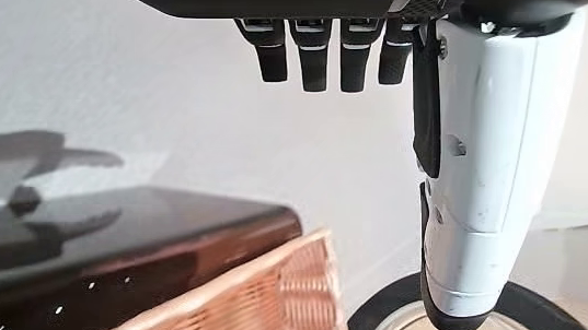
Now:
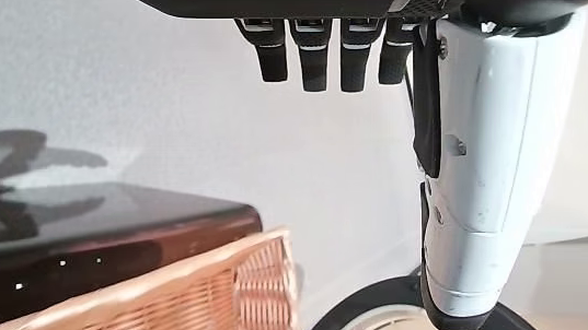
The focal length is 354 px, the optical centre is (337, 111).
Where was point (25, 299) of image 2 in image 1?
[83, 310]
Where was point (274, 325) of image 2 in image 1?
[320, 323]
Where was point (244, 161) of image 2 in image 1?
[268, 158]
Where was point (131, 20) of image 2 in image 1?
[151, 22]
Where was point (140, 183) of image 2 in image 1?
[170, 184]
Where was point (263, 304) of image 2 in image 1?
[308, 303]
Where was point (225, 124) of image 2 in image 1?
[247, 122]
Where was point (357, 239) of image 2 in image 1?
[381, 232]
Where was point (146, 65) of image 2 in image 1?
[168, 66]
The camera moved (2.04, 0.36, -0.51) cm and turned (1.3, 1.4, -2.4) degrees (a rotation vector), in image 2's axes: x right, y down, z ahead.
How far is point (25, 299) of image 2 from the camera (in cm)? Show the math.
Same point in image 1: (83, 310)
Lens distortion: small
Corrected for the turn = (83, 310) rotated by (-1.3, -1.4, 2.4) degrees = (58, 313)
Disparity in x = 58 - 25 = 33 px
Pixels from centre = 58 - 337 = -279 px
Depth = (focal length * move right - pixels from centre * move ahead) / disparity = (354 * 2.04 - (-279) * (-0.51)) / 33 = (722.16 - 142.29) / 33 = 579.87 / 33 = 17.6 cm
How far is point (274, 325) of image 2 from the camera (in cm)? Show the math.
Same point in image 1: (320, 323)
Lens distortion: small
Corrected for the turn = (320, 323) rotated by (-1.3, -1.4, 2.4) degrees = (302, 333)
Disparity in x = 302 - 274 = 28 px
Pixels from centre = 302 - 337 = -35 px
Depth = (focal length * move right - pixels from centre * move ahead) / disparity = (354 * 2.04 - (-35) * (-0.51)) / 28 = (722.16 - 17.85) / 28 = 704.31 / 28 = 25.2 cm
